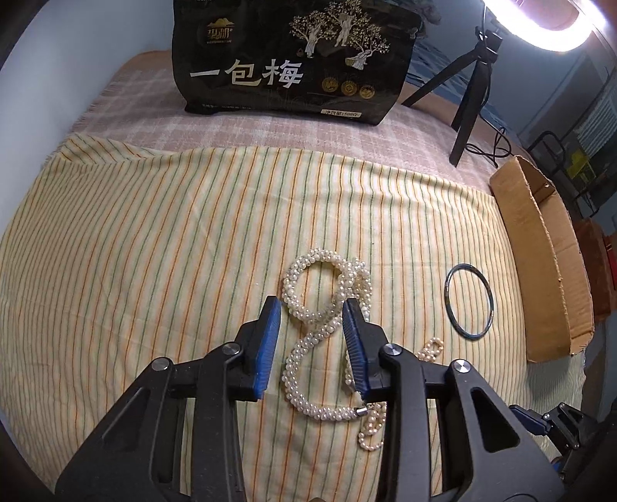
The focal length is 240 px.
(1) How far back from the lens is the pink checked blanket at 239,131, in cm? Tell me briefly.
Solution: About 20.4 centimeters.
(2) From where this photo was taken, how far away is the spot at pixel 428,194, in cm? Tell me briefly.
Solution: The spot at pixel 428,194 sits about 21.2 centimeters away.
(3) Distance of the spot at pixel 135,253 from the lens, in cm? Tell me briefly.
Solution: The depth is 13.4 centimeters.
